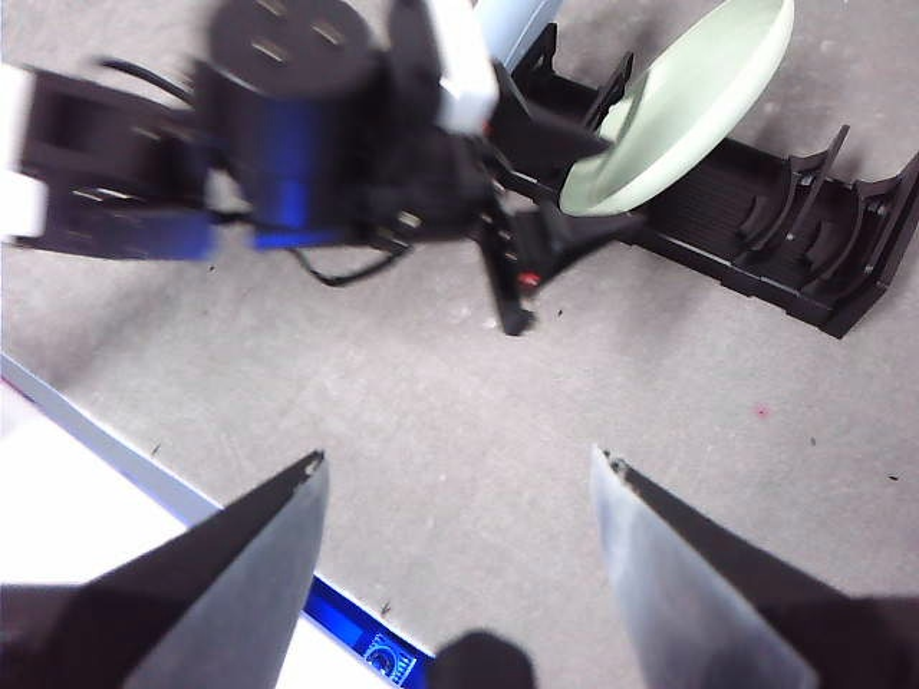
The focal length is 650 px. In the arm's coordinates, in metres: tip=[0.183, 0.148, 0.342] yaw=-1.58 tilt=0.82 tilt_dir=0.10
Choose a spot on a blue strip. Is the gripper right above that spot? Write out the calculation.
Blue strip: pixel (338, 610)
Spot straight below the gripper: (521, 595)
Gap right in the picture ≈ -0.124 m
Gap up in the picture ≈ -0.009 m
Picture right, in the arm's axes = (cos(yaw), sin(yaw)) = (cos(-1.58), sin(-1.58)) = (-0.009, -1.000)
Picture up, in the arm's axes = (-sin(yaw), cos(yaw)) = (1.000, -0.009)
Move = gap right × picture right + gap up × picture up = -0.124 × (-0.009, -1.000) + (-0.009) × (1.000, -0.009) = (-0.008, 0.124) m
New position = tip + move = (0.183, 0.148) + (-0.008, 0.124) = (0.175, 0.272) m
Length of the move = √((-0.008)² + 0.124²) = 0.124 m
Lined up (within 0.02 m)? 0.124 ≥ 0.02, so no
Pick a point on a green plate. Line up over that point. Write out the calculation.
Green plate: pixel (689, 94)
Spot straight below the gripper: (521, 595)
Gap right in the picture ≈ 0.114 m
Gap up in the picture ≈ 0.276 m
Picture right, in the arm's axes = (cos(yaw), sin(yaw)) = (cos(-1.58), sin(-1.58)) = (-0.009, -1.000)
Picture up, in the arm's axes = (-sin(yaw), cos(yaw)) = (1.000, -0.009)
Move = gap right × picture right + gap up × picture up = 0.114 × (-0.009, -1.000) + 0.276 × (1.000, -0.009) = (0.275, -0.116) m
New position = tip + move = (0.183, 0.148) + (0.275, -0.116) = (0.458, 0.032) m
Length of the move = √(0.275² + (-0.116)²) = 0.298 m
Lined up before the move (within 0.02 m)? 0.298 ≥ 0.02, so no
